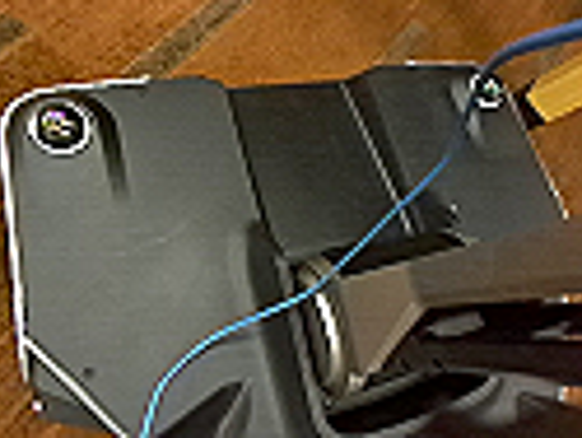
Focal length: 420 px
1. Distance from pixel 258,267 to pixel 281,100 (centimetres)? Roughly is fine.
25 cm.
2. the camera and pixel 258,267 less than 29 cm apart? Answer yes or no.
No.
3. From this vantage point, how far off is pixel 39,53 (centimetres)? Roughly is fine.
71 cm.
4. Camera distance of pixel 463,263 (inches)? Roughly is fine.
9 in.
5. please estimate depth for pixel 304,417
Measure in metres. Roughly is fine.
0.36 m.
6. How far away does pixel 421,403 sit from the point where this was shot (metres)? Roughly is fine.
0.41 m.
